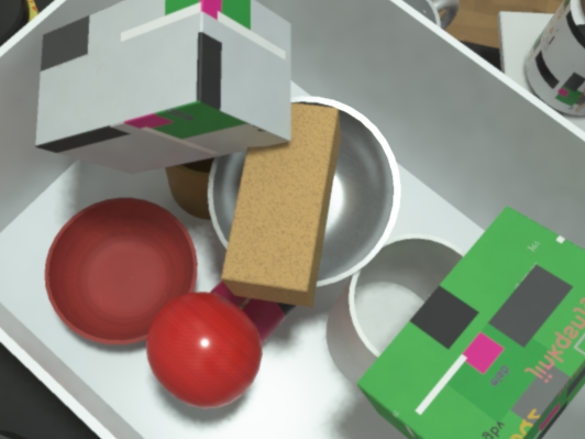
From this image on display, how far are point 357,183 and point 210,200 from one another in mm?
95

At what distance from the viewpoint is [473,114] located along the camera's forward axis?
0.467m

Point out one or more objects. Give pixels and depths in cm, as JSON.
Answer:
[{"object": "bowl", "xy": [119, 269], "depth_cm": 53.4}, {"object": "box", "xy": [167, 78], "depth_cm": 34.7}]

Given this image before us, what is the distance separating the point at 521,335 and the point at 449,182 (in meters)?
0.221

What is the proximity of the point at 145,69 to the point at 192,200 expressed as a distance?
0.177m

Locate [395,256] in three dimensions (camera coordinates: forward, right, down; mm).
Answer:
(481, 69, 25)

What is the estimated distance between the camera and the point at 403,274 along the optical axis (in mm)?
521

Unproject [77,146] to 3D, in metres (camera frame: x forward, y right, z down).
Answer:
(0.402, -0.123, -0.042)

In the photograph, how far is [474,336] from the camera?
13.93 inches

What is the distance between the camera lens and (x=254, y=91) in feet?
1.212

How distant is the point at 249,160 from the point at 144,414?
21.8cm

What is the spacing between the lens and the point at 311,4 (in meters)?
0.497

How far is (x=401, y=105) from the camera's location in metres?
0.515

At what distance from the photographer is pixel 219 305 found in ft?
1.374

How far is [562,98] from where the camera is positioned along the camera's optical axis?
0.519m
